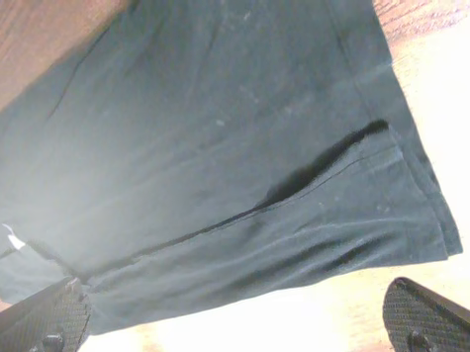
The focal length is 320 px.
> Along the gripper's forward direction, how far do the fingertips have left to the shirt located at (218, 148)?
The along-axis distance from the fingertips to the shirt located at (218, 148) works out to 6.6 in.
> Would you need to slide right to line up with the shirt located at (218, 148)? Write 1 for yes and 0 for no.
0
